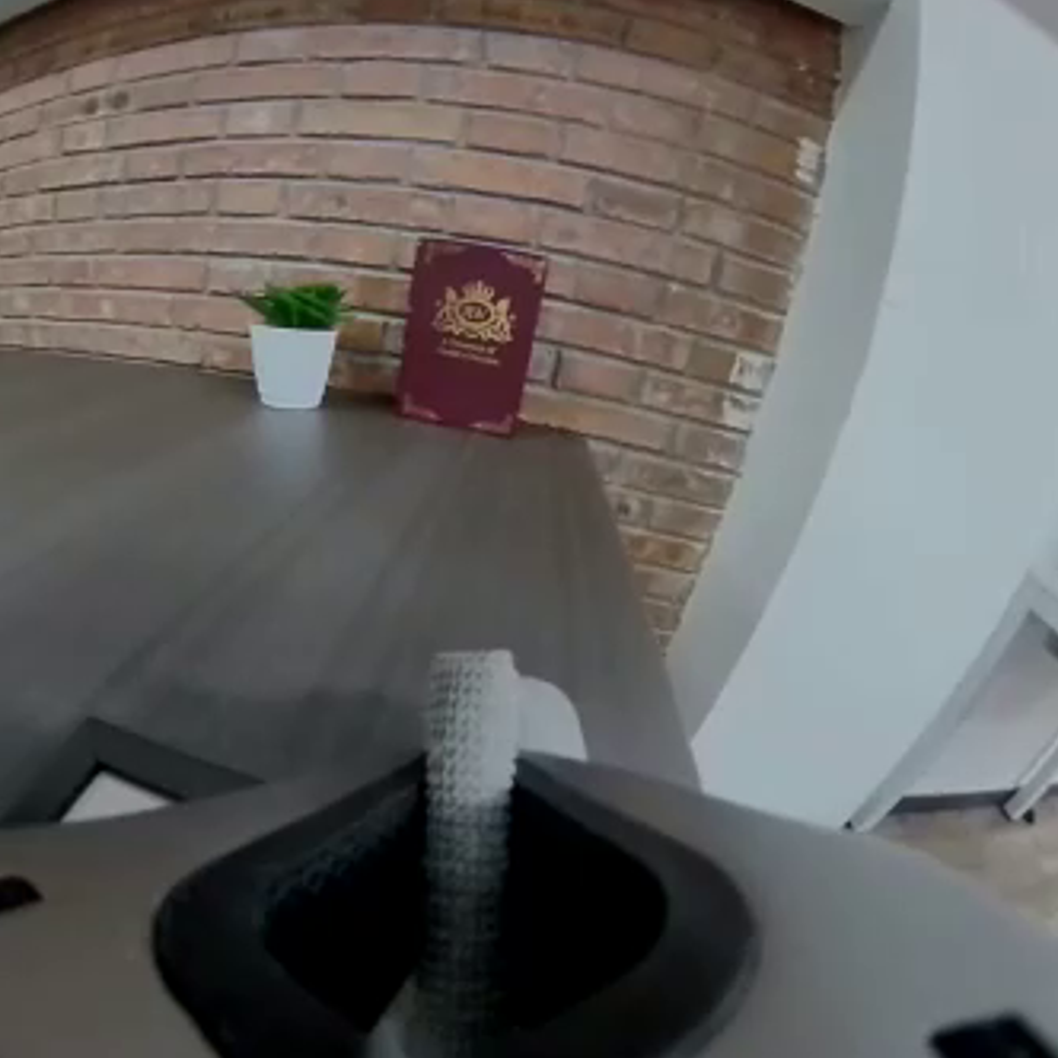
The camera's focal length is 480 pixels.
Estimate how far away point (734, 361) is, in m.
0.598
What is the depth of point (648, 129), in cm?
49.8
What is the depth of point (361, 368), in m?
0.675
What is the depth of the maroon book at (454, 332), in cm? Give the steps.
Real size ≈ 15.0 cm
Opposite edges: (406, 323), (529, 346)
Size in pixels = √((529 − 406)² + (346 − 323)²) = 125 px
Distance from the camera = focal length × real size / size in pixels = 480 × 15.0 / 125 = 57.6 cm
